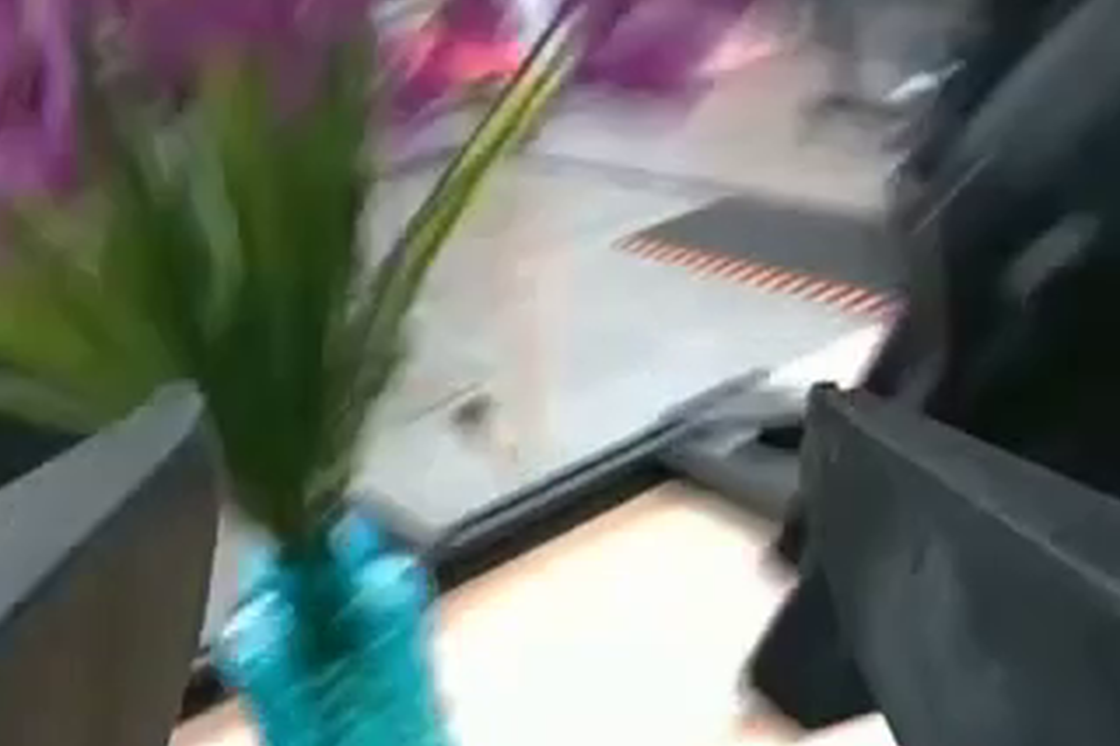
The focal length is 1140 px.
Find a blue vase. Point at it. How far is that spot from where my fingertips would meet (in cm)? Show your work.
Where the fingertips would meet: pixel (521, 433), depth ≈ 11.0 cm
Blue vase: pixel (323, 642), depth ≈ 27.8 cm
Ahead = object depth − fingertip depth = 27.8 − 11.0 = 16.8 cm
Right of the fingertips ≈ -3.3 cm
Down from the fingertips ≈ 8.1 cm
Distance = √(ahead² + right² + down²) = √(16.8² + (-3.3)² + 8.1²) = 18.9 cm
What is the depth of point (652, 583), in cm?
46.1
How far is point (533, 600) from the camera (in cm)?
46.7
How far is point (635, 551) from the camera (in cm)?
48.7
